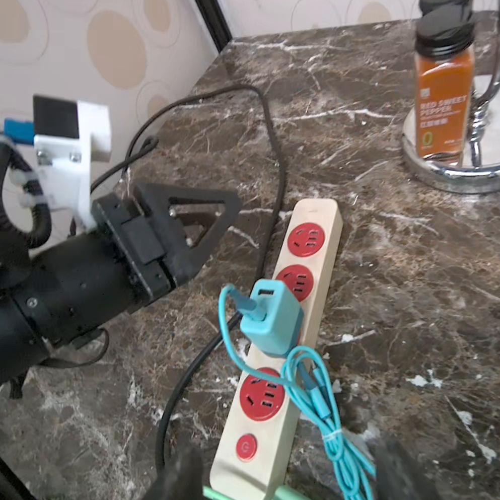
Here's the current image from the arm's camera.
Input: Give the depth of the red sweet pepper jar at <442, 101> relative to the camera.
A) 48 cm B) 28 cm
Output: B) 28 cm
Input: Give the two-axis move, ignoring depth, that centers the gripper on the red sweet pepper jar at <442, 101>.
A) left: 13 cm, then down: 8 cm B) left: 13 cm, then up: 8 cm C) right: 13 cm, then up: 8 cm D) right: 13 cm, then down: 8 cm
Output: C) right: 13 cm, then up: 8 cm
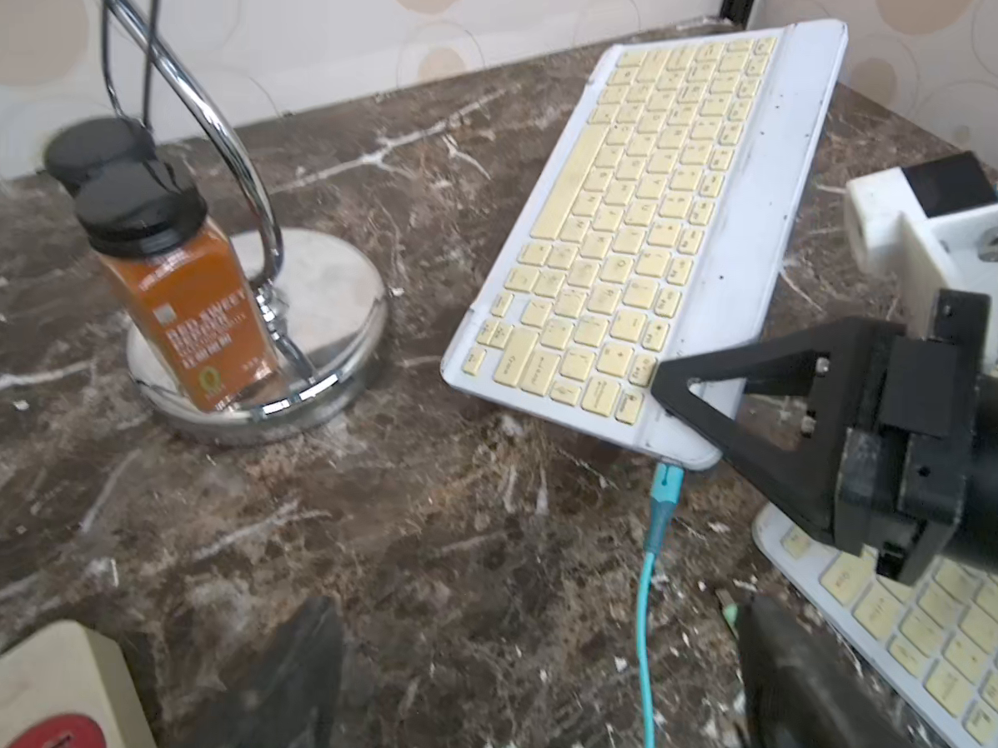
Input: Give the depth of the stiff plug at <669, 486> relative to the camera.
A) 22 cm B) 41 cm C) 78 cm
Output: A) 22 cm
